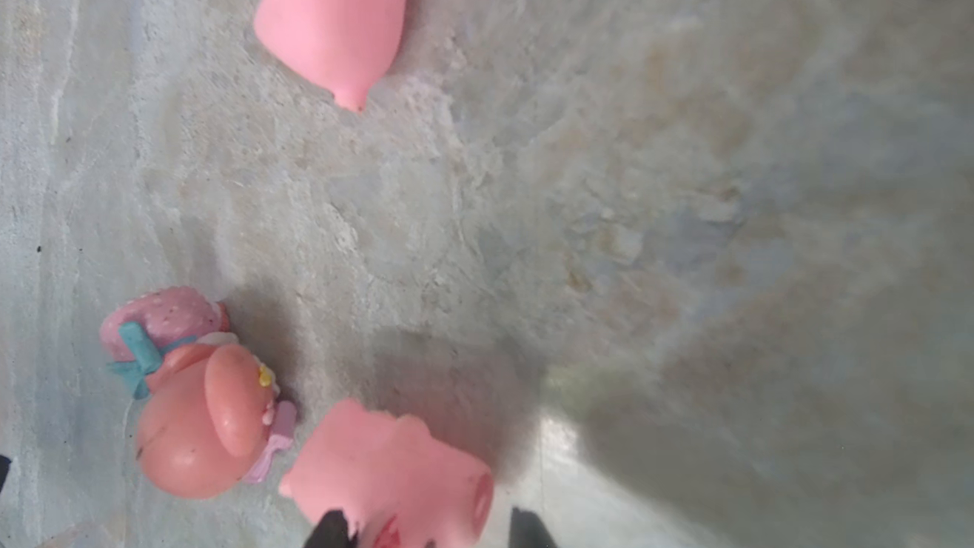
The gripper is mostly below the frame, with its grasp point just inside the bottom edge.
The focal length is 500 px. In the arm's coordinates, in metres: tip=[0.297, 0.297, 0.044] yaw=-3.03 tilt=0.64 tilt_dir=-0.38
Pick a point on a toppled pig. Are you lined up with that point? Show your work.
Toppled pig: pixel (394, 486)
Spot straight below the gripper: (466, 508)
Gap right in the picture ≈ -0.014 m
Gap up in the picture ≈ 0.005 m
Picture right, in the arm's axes = (cos(yaw), sin(yaw)) = (cos(-3.03), sin(-3.03)) = (-0.994, -0.111)
Picture up, in the arm's axes = (-sin(yaw), cos(yaw)) = (0.111, -0.994)
Move = gap right × picture right + gap up × picture up = -0.014 × (-0.994, -0.111) + 0.005 × (0.111, -0.994) = (0.014, -0.003) m
Goal = tip + move = (0.297, 0.297) + (0.014, -0.003) = (0.311, 0.294) m
Length of the move = √(0.014² + (-0.003)²) = 0.014 m
Lined up (within 0.02 m)? 0.014 < 0.02, so yes
